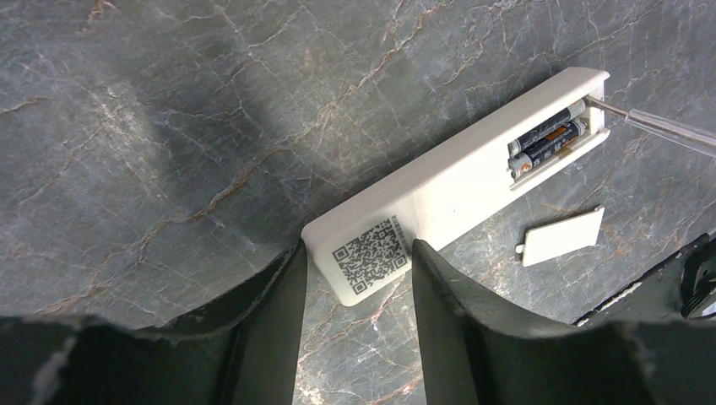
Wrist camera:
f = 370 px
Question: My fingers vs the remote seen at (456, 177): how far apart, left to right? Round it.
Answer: 4 centimetres right

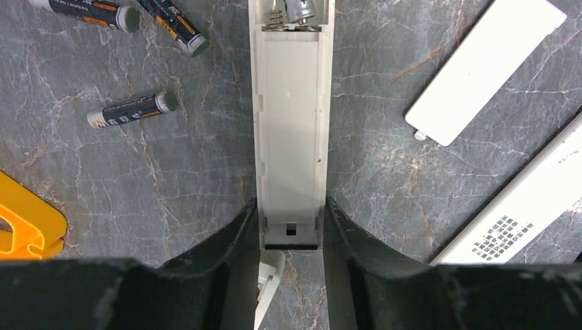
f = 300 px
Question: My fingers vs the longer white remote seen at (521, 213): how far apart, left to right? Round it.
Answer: 11 centimetres right

